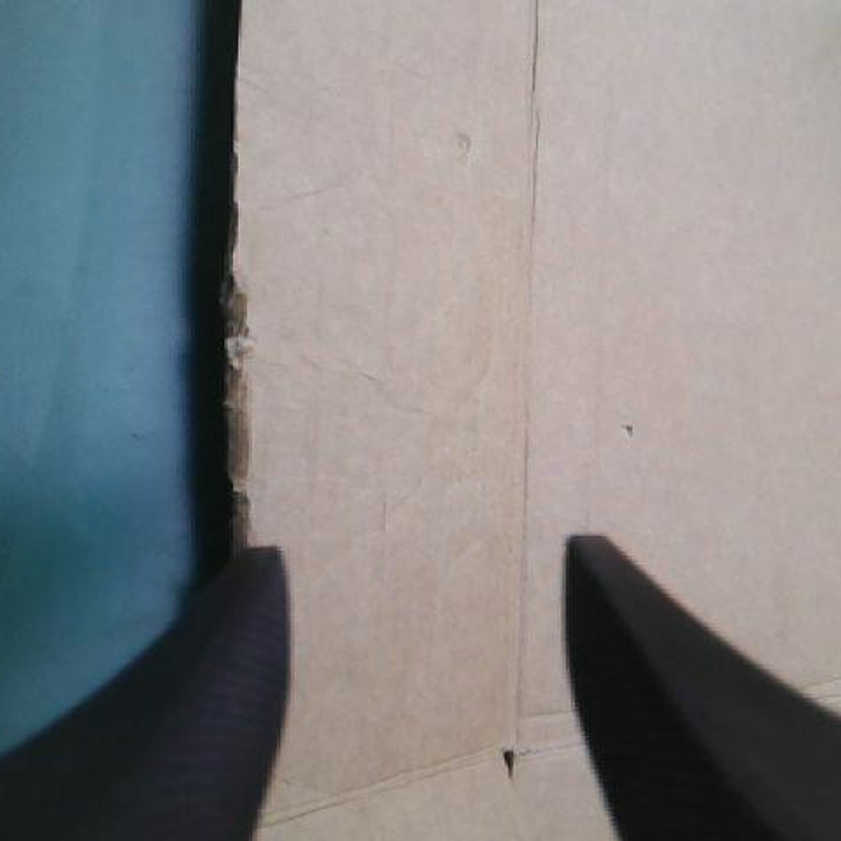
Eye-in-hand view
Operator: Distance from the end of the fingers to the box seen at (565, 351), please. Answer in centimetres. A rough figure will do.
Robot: Approx. 16 centimetres.
